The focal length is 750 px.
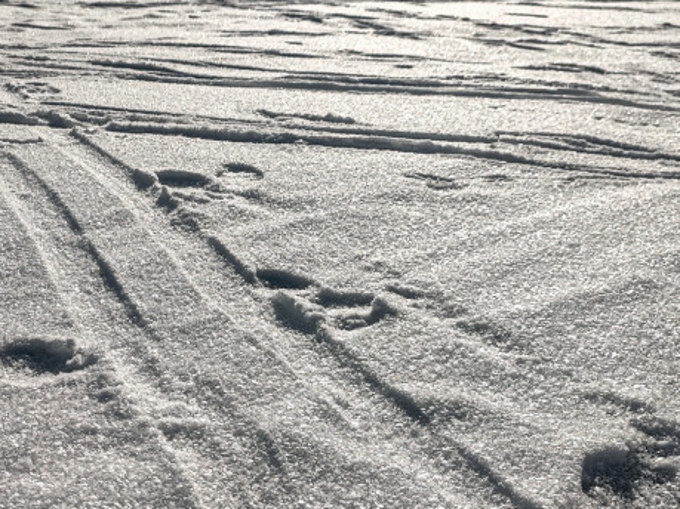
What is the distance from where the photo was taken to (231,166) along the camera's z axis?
285 cm

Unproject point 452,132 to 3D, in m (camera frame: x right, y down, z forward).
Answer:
(0.46, -0.51, 3.32)

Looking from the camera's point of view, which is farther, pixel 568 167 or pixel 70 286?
pixel 568 167

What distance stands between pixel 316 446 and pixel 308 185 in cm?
144

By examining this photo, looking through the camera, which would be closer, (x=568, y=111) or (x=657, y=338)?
(x=657, y=338)

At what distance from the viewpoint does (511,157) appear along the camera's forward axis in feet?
9.96

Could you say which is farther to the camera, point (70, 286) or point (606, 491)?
point (70, 286)

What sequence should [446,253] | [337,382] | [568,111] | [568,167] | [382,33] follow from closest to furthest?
[337,382]
[446,253]
[568,167]
[568,111]
[382,33]

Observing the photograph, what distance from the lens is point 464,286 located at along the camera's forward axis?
1.99 meters

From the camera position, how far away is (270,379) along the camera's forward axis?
5.10 ft

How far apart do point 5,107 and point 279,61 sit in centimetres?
170

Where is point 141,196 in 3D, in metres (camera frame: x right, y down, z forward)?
(-0.68, -0.20, 2.52)

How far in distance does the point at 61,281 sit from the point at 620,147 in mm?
2302

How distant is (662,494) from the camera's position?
4.32ft

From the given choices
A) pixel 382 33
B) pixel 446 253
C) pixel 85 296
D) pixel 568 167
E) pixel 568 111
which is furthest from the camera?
pixel 382 33

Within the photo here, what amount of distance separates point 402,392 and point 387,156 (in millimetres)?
1637

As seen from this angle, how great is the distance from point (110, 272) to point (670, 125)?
2621mm

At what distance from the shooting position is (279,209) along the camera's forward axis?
2459mm

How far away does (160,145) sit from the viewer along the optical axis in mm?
3053

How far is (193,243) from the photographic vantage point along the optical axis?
2.18 m

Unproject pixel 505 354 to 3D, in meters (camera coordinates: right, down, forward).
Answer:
(0.36, 0.22, 1.69)

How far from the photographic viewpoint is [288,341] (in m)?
1.71

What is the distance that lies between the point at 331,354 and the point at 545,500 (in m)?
0.57
